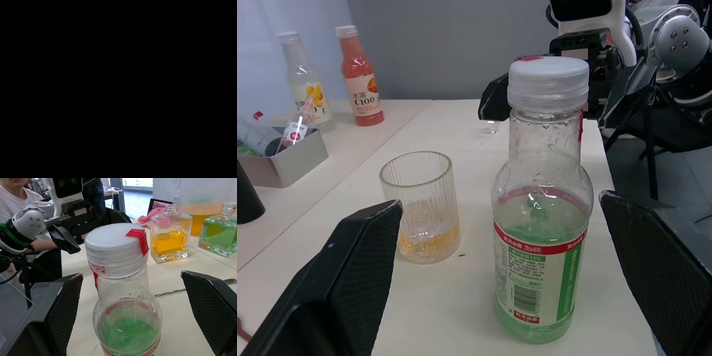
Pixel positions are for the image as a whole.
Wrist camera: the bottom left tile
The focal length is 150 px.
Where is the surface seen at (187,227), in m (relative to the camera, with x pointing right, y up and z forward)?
(0.166, 0.092, 0.354)

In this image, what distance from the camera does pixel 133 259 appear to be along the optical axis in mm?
78

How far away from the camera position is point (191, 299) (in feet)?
0.297

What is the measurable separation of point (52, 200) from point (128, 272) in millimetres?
173

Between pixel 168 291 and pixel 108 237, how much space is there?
10.13 inches

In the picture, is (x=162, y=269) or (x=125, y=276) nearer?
(x=125, y=276)

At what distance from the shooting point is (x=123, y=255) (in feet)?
0.246

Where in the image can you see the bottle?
(122, 289)

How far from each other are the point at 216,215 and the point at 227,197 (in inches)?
4.04

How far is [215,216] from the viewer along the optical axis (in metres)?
0.389

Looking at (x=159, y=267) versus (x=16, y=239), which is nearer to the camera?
(x=16, y=239)

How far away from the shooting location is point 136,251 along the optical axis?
7.7 centimetres

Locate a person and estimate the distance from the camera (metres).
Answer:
(15, 193), 0.877 metres

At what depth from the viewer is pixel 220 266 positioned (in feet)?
1.164

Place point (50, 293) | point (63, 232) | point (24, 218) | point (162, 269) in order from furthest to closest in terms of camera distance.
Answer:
point (162, 269) → point (24, 218) → point (63, 232) → point (50, 293)

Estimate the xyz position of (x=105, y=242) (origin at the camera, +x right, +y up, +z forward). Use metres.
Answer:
(-0.007, 0.012, 0.078)

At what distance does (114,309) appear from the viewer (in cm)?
11.4

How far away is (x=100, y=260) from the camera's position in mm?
79

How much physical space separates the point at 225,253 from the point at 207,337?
391 mm
